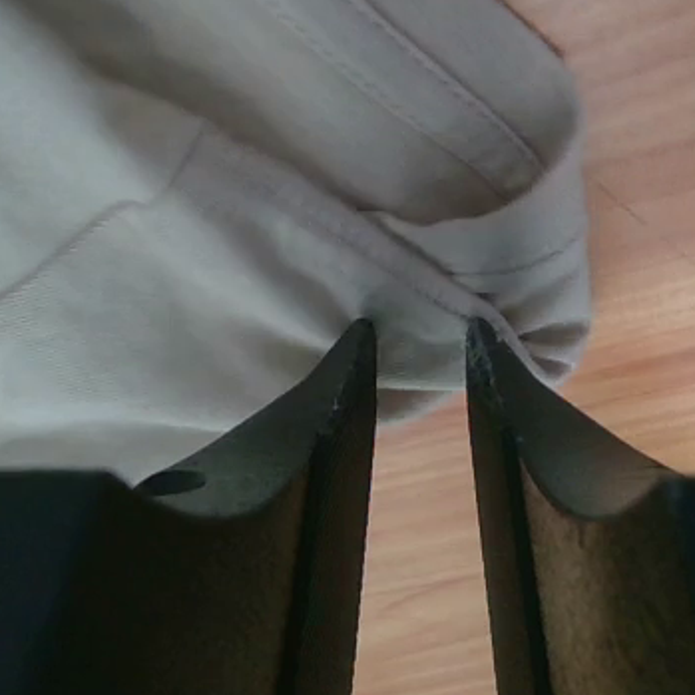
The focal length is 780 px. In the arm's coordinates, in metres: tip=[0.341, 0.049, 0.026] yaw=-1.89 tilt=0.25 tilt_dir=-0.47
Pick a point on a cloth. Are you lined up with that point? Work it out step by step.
Cloth: pixel (160, 108)
Going straight down, the gripper lands at: (421, 337)
Error right in the picture ≈ -0.042 m
Error up in the picture ≈ 0.048 m
Picture right, in the arm's axes = (cos(yaw), sin(yaw)) = (cos(-1.89), sin(-1.89)) = (-0.314, -0.949)
Picture up, in the arm's axes = (-sin(yaw), cos(yaw)) = (0.949, -0.314)
Move = error right × picture right + error up × picture up = -0.042 × (-0.314, -0.949) + 0.048 × (0.949, -0.314) = (0.059, 0.025) m
Target = tip + move = (0.341, 0.049) + (0.059, 0.025) = (0.400, 0.074) m
Length of the move = √(0.059² + 0.025²) = 0.064 m
Lined up (within 0.02 m)? 0.064 ≥ 0.02, so no
